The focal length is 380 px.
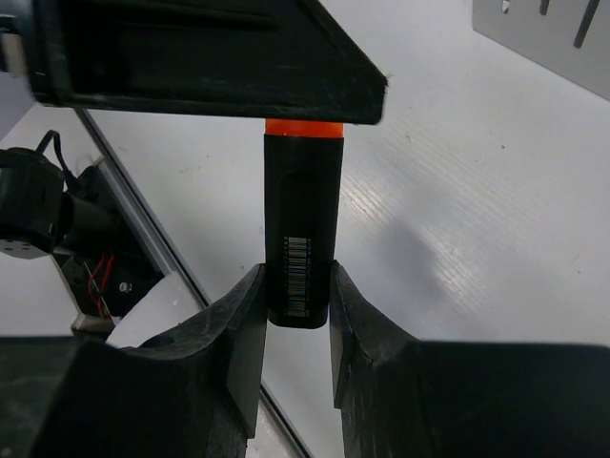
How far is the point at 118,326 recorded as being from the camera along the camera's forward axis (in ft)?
1.27

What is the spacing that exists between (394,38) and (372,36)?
2.4 centimetres

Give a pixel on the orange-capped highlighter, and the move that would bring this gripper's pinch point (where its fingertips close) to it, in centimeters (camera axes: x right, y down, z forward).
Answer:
(300, 229), offset (0.1, -1.8, -1.6)

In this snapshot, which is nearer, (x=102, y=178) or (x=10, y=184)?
(x=10, y=184)

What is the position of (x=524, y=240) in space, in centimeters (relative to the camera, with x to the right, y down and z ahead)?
(15.7, 1.1, 27.5)

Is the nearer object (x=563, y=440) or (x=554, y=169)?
(x=563, y=440)

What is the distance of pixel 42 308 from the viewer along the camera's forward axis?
1.456 feet

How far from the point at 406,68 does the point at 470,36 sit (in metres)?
0.06

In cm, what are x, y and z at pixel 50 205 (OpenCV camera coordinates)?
(-23.6, -1.9, 33.2)

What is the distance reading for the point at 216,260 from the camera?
0.37m

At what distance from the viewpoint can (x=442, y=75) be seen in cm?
33.6

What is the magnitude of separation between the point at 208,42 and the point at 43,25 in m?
0.04

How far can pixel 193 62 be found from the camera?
96 mm

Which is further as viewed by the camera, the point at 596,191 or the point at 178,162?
the point at 178,162

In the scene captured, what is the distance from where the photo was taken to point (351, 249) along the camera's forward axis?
32.3 cm

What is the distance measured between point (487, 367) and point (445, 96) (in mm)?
339

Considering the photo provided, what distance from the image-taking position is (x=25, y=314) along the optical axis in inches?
17.78

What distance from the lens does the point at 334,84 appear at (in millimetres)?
100
